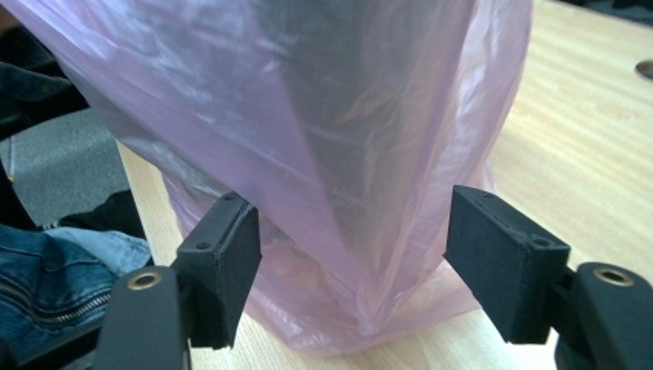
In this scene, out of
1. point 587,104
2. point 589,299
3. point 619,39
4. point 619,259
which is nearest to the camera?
point 589,299

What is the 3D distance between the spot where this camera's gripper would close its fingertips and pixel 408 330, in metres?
0.13

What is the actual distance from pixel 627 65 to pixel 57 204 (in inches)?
61.46

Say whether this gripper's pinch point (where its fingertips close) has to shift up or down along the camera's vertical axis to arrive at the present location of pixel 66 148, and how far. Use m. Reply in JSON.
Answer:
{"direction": "up", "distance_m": 0.167}

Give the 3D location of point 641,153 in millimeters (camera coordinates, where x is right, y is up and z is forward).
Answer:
(265, 28, 279)

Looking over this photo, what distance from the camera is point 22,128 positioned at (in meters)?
0.41

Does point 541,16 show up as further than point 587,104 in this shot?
Yes

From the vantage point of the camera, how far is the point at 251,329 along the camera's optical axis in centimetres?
21.4

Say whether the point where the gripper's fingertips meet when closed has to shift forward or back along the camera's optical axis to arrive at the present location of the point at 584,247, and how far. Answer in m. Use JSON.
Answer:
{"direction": "forward", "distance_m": 0.118}

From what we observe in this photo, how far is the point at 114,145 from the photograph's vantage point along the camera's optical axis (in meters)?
1.39

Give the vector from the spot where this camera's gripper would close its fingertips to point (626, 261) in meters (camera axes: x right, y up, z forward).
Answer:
(0.191, -0.042, 0.108)

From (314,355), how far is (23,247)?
0.829 ft

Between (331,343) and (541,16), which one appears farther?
(541,16)

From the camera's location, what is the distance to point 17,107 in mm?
408

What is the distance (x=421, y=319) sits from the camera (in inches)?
8.21

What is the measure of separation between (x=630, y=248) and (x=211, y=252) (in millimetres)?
282

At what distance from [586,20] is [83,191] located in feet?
4.89

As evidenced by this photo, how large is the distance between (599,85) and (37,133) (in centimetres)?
196.0

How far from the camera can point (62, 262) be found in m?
0.29

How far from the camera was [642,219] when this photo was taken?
0.784 feet

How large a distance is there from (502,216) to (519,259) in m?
0.01

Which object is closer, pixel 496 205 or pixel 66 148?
pixel 496 205

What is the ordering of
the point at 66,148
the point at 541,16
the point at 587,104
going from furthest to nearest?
the point at 66,148, the point at 541,16, the point at 587,104

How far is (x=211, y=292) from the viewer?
0.07 metres

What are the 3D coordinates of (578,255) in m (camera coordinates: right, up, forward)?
(0.173, -0.047, 0.227)

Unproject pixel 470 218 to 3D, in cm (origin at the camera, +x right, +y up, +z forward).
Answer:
(3.9, -0.8, 8.8)

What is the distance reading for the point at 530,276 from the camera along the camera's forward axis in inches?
2.70
